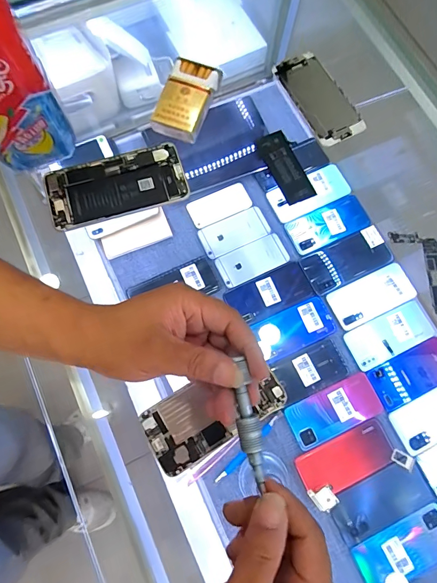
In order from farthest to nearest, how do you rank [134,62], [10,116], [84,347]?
[134,62], [10,116], [84,347]

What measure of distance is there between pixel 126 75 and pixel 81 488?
1.157m

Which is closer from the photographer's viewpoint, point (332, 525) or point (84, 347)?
point (84, 347)

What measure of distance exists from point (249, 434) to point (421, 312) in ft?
1.779

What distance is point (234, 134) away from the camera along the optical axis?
988 millimetres

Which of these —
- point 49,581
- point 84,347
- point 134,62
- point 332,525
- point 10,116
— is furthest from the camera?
point 49,581

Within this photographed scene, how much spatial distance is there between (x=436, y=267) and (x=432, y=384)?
1.039 feet

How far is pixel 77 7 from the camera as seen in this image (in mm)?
489

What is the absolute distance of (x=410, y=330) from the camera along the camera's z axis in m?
0.647

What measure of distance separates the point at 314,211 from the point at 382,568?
0.608 meters

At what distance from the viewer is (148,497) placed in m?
1.098

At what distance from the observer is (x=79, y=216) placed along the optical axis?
0.401 meters

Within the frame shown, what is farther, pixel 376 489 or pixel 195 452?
pixel 376 489

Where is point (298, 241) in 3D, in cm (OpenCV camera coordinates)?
(15.4, -9.6, 68.5)

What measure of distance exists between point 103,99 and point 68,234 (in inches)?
10.87

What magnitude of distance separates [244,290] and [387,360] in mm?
280

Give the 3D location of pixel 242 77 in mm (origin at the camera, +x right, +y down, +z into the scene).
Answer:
(53, -467, 779)

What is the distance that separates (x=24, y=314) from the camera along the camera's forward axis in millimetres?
272

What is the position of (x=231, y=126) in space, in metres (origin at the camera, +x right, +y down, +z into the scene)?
(0.035, -0.446, 0.966)

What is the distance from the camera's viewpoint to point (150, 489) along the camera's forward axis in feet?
3.641

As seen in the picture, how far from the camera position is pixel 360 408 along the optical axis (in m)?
0.608

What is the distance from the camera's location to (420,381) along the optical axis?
2.024 ft
